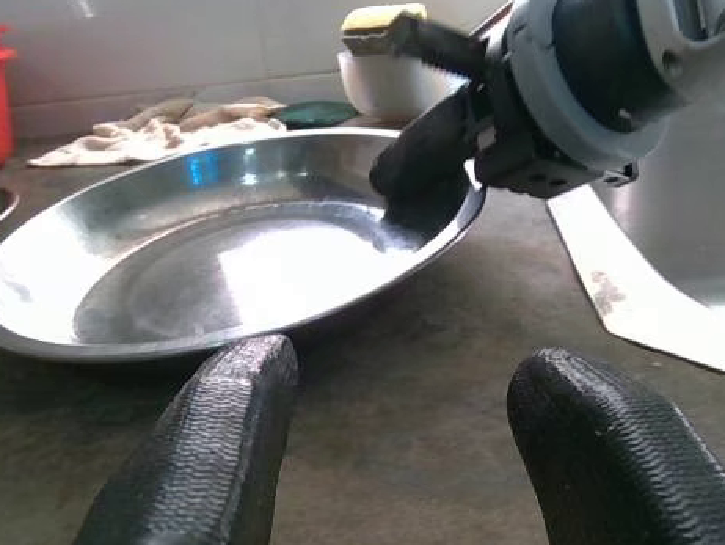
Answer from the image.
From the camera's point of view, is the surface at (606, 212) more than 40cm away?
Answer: No
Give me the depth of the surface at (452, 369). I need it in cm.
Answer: 18.8cm
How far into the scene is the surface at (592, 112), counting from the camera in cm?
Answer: 19.4cm
